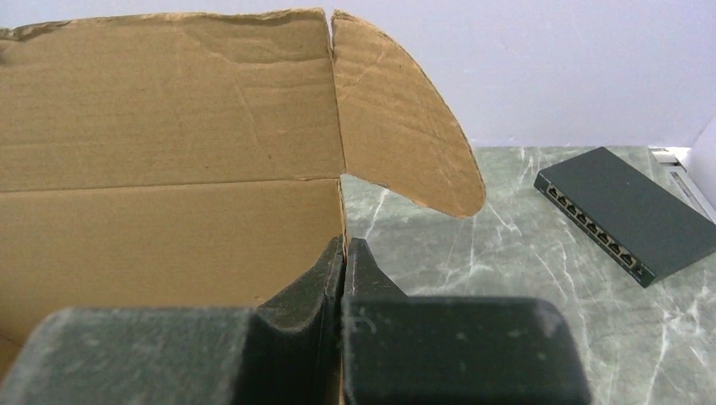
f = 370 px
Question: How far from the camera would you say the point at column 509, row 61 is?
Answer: about 16.8in

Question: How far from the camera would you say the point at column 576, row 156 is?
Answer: about 17.5in

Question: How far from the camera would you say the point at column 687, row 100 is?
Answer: about 17.5in

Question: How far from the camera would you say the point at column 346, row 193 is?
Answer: about 18.4in

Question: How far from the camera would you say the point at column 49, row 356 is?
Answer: about 1.2in

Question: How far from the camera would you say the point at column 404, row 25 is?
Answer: about 15.9in

